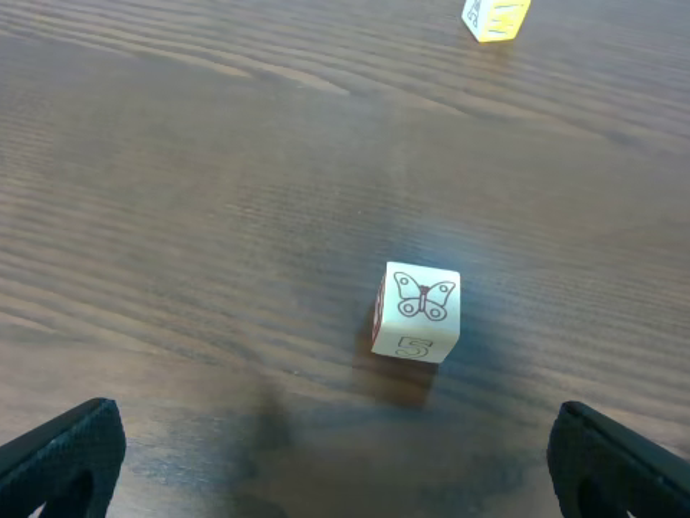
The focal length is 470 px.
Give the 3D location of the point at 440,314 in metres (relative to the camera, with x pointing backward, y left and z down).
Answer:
(-0.178, -0.036, 0.021)

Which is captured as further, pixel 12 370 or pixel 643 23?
pixel 643 23

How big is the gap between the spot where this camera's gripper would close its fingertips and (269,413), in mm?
98

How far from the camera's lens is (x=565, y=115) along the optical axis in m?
0.296

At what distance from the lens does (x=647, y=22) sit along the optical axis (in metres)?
0.362

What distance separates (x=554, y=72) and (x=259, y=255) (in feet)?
0.789

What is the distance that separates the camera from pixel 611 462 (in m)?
0.076

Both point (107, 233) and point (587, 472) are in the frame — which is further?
point (107, 233)

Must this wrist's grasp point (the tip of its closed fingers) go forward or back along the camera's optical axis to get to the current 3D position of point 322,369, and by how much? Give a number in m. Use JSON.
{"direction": "forward", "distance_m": 0.101}

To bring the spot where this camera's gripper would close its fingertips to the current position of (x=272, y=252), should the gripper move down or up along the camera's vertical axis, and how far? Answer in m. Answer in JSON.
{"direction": "up", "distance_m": 0.037}

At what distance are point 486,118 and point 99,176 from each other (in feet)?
0.736

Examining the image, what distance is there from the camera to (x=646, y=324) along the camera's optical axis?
0.728ft

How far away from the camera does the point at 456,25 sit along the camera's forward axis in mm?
338

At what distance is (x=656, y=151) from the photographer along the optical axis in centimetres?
28.5

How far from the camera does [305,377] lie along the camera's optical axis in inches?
7.64

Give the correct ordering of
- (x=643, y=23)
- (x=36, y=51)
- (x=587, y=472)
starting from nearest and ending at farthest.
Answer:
(x=587, y=472)
(x=36, y=51)
(x=643, y=23)

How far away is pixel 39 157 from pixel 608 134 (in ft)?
1.079

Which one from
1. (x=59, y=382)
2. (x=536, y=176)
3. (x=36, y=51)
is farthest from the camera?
(x=36, y=51)

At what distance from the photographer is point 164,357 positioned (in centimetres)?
19.3

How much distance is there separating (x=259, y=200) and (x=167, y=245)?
0.051 m

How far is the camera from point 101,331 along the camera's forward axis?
196mm

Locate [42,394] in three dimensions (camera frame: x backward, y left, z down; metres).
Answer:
(-0.181, 0.121, 0.054)

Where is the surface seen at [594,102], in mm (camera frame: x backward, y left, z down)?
(-305, -161, -101)

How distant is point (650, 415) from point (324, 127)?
0.701 ft

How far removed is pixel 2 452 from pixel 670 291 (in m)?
0.269

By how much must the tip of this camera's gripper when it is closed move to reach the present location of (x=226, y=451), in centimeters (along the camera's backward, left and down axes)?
(-8.2, 4.2, 3.9)

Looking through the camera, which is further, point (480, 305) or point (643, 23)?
point (643, 23)
